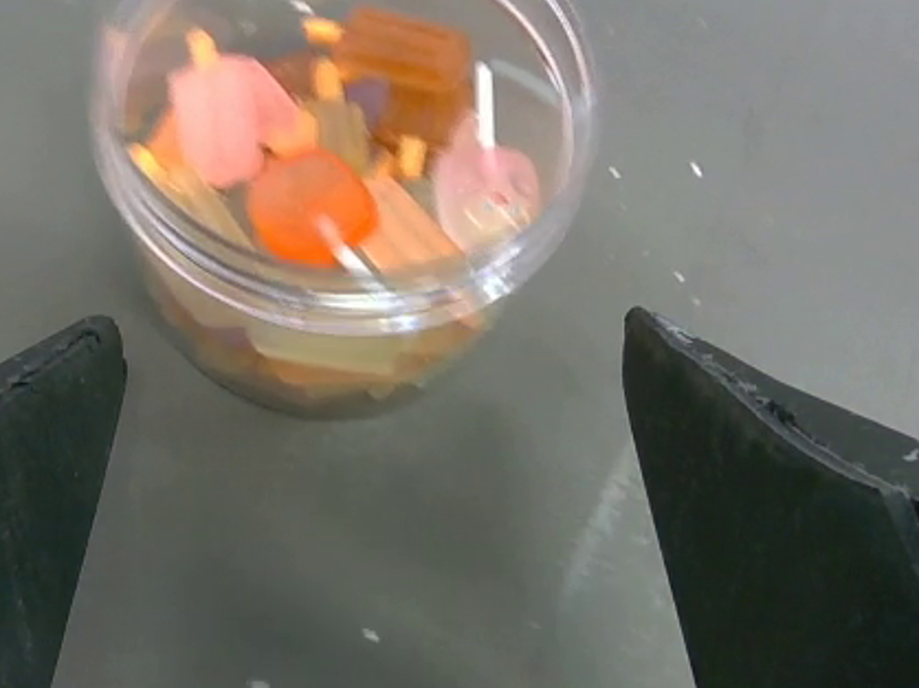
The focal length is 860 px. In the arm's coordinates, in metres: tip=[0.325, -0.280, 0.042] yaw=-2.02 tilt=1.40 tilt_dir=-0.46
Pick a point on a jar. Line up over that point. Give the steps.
Jar: pixel (304, 339)
Spot straight below the gripper: (368, 336)
Offset right in the image ≈ -0.011 m
Offset up in the image ≈ -0.005 m
Image right, in the arm's axes = (cos(yaw), sin(yaw)) = (cos(-2.02), sin(-2.02)) = (-0.434, -0.901)
Image up, in the arm's axes = (-sin(yaw), cos(yaw)) = (0.901, -0.434)
Move = offset right × image right + offset up × image up = -0.011 × (-0.434, -0.901) + (-0.005) × (0.901, -0.434) = (0.000, 0.012) m
Goal = tip + move = (0.325, -0.280) + (0.000, 0.012) = (0.325, -0.268) m
Length of the move = √(0.000² + 0.012²) = 0.012 m
Lined up already (within 0.02 m)? 0.012 < 0.02, so yes
